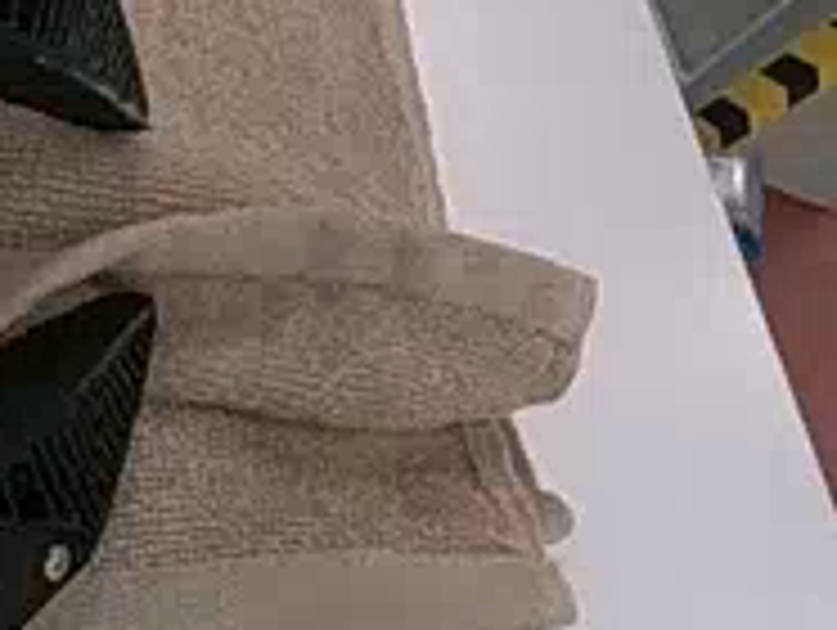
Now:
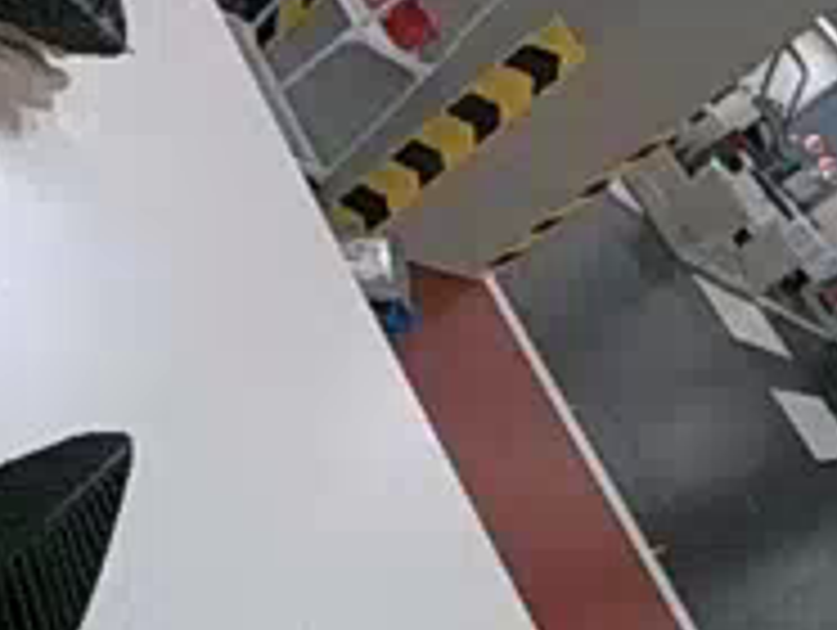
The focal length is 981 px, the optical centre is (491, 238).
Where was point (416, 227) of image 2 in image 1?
[777, 149]
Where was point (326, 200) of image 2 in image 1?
[689, 108]
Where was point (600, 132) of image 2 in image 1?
out of view
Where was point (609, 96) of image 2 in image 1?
out of view
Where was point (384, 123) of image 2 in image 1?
[757, 32]
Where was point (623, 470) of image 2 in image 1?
out of view
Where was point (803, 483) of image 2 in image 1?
out of view
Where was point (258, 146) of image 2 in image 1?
[657, 89]
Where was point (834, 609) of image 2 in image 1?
out of view
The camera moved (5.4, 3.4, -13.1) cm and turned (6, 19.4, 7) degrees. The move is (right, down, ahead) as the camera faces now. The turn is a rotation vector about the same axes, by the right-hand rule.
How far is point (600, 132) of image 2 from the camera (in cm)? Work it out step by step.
Same point in image 1: out of view, so can't triangulate
Estimated depth ≈ 274.1 cm
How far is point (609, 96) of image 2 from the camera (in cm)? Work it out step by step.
Same point in image 1: out of view, so can't triangulate
Estimated depth ≈ 259.8 cm
